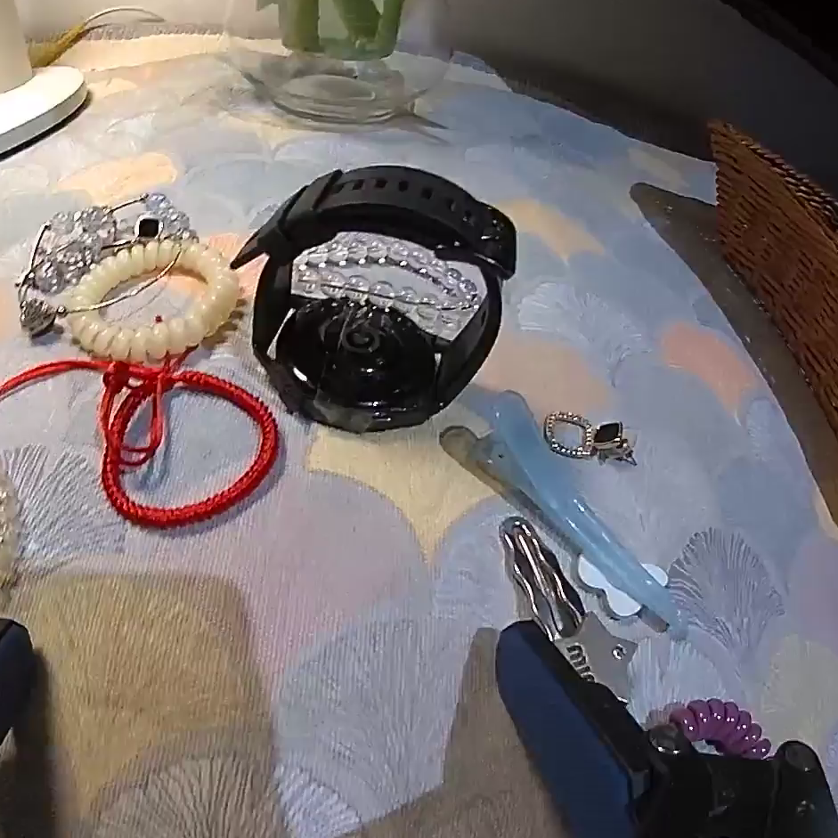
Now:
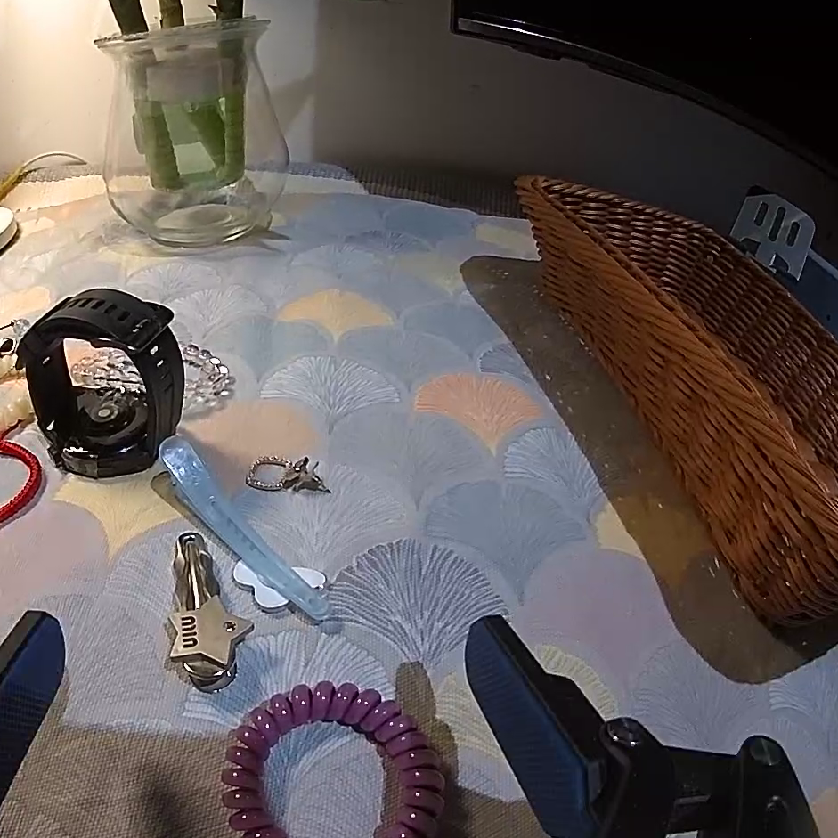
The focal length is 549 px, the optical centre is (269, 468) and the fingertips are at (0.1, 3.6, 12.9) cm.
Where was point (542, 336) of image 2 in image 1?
[726, 289]
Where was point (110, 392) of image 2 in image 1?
[349, 307]
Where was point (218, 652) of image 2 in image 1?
[617, 686]
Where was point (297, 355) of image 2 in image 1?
[538, 279]
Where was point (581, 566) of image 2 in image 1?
[817, 556]
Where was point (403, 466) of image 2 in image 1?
[686, 436]
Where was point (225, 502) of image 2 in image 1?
[551, 476]
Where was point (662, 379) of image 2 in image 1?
out of view
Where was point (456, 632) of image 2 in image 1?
[756, 628]
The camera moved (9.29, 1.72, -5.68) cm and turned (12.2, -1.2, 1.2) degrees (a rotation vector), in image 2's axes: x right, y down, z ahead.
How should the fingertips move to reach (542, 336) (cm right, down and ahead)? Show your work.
In image 1: (726, 289)
Lens distortion: too large to triangulate
Estimated depth ≈ 26.5 cm
Right of the camera ≈ 14.9 cm
Down from the camera ≈ -7.2 cm
From the fingertips = (right, down, depth) − fingertips = (14.9, -7.2, 26.5) − (0.1, 3.6, 12.9) = (14.8, -10.8, 13.6) cm
Between the fingers? no
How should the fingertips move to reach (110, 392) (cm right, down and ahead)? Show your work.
In image 1: (349, 307)
Lens distortion: small
With the camera's turn undone = (349, 307) rotated by (-12.2, 1.2, -1.2) degrees = (355, 426)
Parallax in x = 355 − 110 = 245 px
Pixels from centre = 355 − 269 = 86 px
Depth = (focal length × move right − pixels from centre × move ahead) ÷ parallax = (549 × 9.29 − 86 × (-5.68)) ÷ 245 = (5100.21 − (-488.48)) ÷ 245 = 5588.69 ÷ 245 = 22.8 cm
Right of the camera ≈ -6.8 cm
Down from the camera ≈ -3.3 cm
From the fingertips = (right, down, depth) − fingertips = (-6.8, -3.3, 22.8) − (0.1, 3.6, 12.9) = (-6.9, -6.9, 9.9) cm
Between the fingers? no
